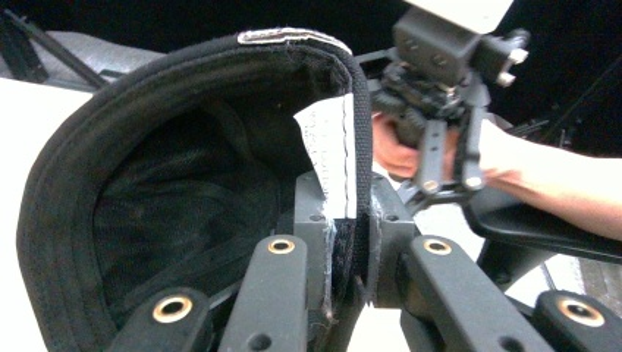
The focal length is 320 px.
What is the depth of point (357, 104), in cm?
8.9
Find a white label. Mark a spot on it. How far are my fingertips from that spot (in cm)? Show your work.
Where the fingertips would meet: pixel (338, 197), depth ≈ 11.4 cm
White label: pixel (324, 121), depth ≈ 9.1 cm
Forward = object depth - fingertip depth = 9.1 - 11.4 = -2.3 cm
Right of the fingertips ≈ -0.6 cm
Down from the fingertips ≈ -2.3 cm
Distance = √(forward² + right² + down²) = √((-2.3)² + (-0.6)² + (-2.3)²) = 3.3 cm
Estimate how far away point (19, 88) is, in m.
0.353
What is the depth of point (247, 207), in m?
0.170
